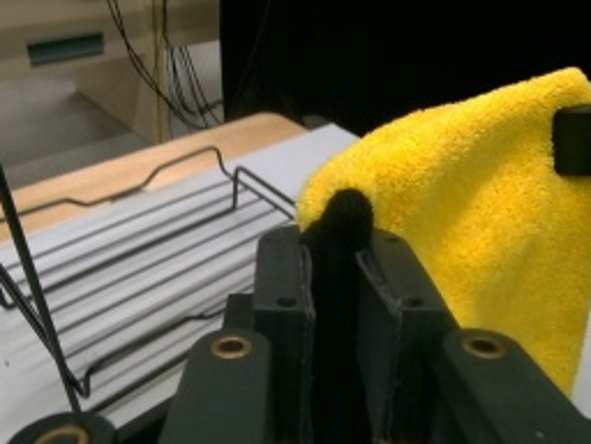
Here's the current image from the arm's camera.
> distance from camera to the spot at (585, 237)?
18.2cm
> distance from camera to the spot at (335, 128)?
59.7cm
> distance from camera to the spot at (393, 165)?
12.1cm
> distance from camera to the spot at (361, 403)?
9.4cm
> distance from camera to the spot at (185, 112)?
183.9cm
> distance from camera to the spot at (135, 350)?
30.9cm
